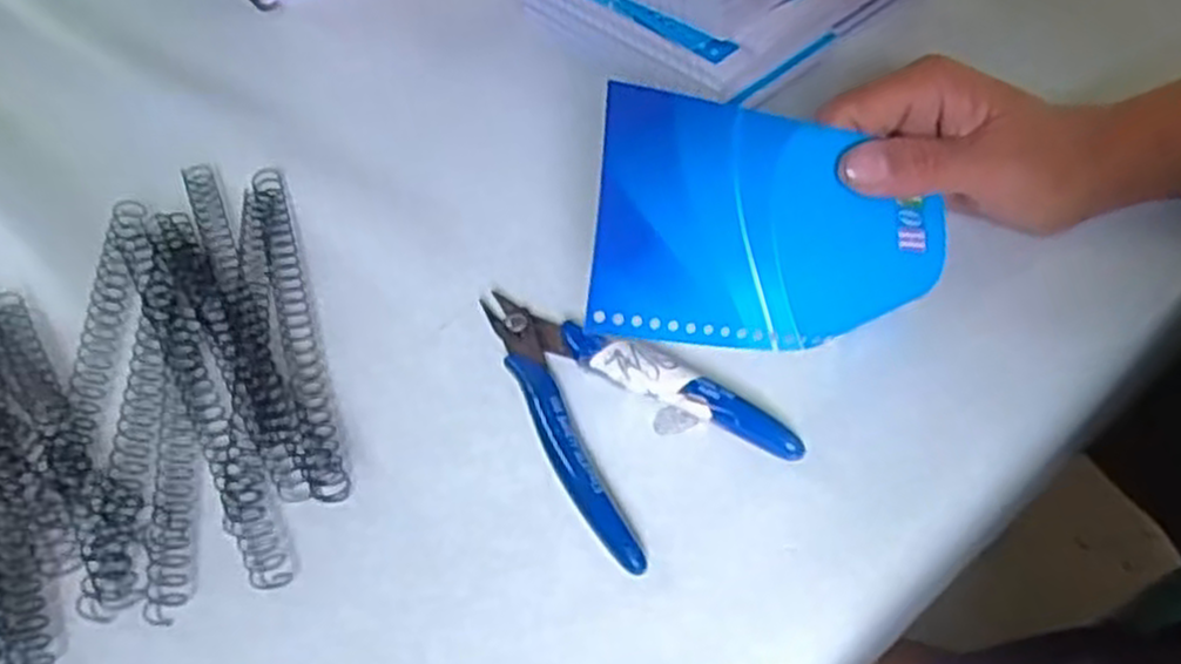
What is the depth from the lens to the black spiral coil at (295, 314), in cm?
34.7
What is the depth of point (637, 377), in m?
0.31
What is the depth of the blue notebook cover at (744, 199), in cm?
31.0
